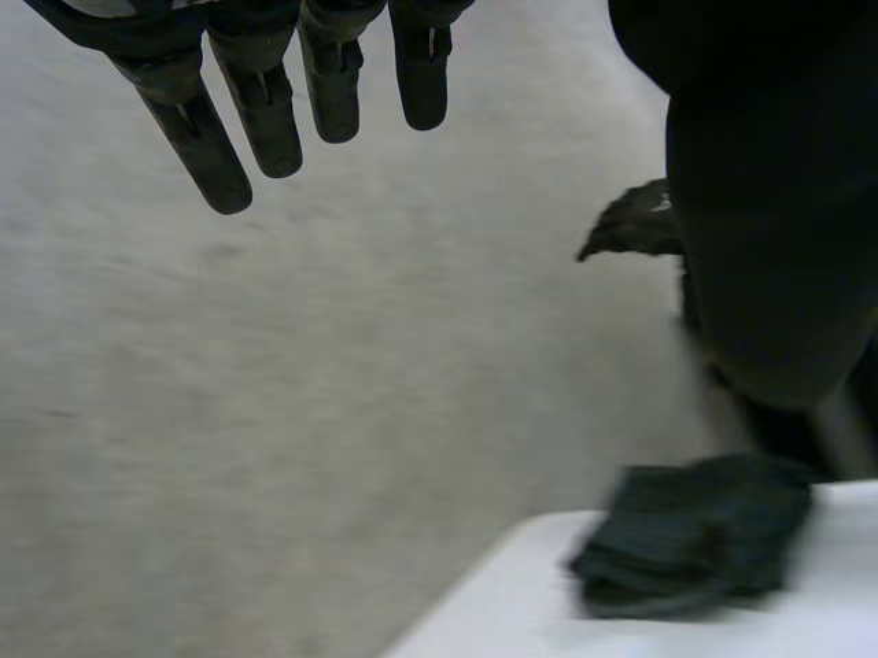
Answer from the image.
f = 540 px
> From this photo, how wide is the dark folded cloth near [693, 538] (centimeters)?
22.8 centimeters.
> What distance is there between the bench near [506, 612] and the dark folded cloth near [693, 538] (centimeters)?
26.3 centimeters.
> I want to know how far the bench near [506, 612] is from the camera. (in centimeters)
66.6 centimeters.
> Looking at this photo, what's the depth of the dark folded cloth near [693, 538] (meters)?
0.523 meters.
